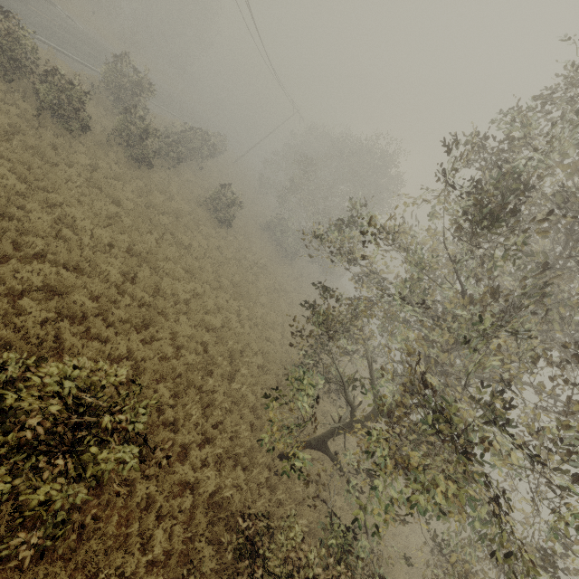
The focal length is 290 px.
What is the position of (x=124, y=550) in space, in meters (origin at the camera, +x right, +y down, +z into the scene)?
(-2.97, 4.70, 5.21)

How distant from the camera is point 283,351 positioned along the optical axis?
15.9 metres

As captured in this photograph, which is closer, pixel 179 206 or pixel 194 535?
pixel 194 535

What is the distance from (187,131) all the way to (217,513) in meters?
24.6

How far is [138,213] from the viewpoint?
13328mm

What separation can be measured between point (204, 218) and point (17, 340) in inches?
555

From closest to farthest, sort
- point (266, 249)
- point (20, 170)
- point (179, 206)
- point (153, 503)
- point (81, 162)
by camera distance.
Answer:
point (153, 503)
point (20, 170)
point (81, 162)
point (179, 206)
point (266, 249)

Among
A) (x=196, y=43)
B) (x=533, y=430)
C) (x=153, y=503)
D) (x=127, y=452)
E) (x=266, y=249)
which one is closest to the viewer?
(x=533, y=430)

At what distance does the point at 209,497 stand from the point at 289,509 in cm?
263

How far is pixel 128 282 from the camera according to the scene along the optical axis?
9.95 meters

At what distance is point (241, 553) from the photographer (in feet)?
20.3

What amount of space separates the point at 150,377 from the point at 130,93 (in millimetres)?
19681

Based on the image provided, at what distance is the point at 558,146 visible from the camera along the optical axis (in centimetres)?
502

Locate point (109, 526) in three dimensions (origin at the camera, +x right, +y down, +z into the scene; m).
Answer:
(-3.44, 4.53, 5.52)

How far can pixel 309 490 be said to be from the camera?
10.4 m

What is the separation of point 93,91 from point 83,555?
22.7 m

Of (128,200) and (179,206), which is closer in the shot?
(128,200)

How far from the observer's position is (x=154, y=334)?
9.54 meters

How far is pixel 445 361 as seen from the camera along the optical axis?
6.87 meters

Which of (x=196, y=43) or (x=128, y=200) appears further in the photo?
(x=196, y=43)
